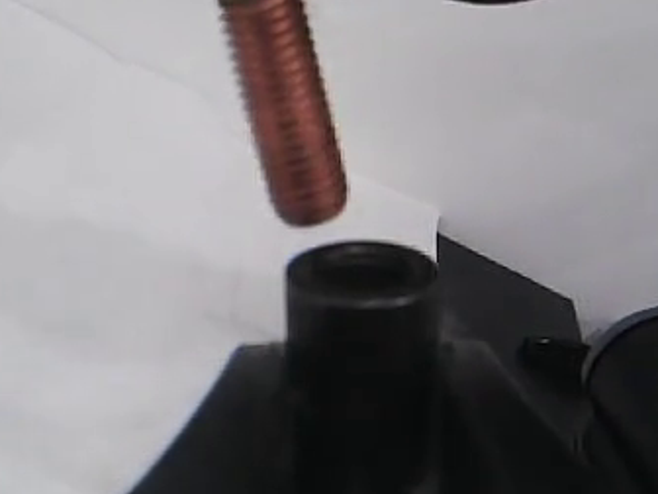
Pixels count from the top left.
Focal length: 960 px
If you stretched a string from the black sleeve at (361, 398) straight to the copper bolt at (281, 87), how long would it be? A rough figure will do. approximately 45 mm
So how far is the point at (46, 244) from the point at (36, 461)? A rough figure will do. approximately 127 mm
In this picture, how far from the camera is the copper bolt at (281, 87)? A rough figure will do. approximately 128 mm
Judging by depth only, is the point at (36, 461) nearer to the viewer than the point at (298, 410)? no
Is the point at (132, 14) or the black sleeve at (361, 398) the nearer one? the black sleeve at (361, 398)
Checking: how far is the point at (65, 120) from the point at (298, 410)? A rough figure will do. approximately 487 mm
Please determine how far apart the point at (570, 95) and the point at (132, 14) are. A rough figure will do. approximately 293 mm
the point at (85, 283) vs the point at (65, 120), which is further away the point at (65, 120)
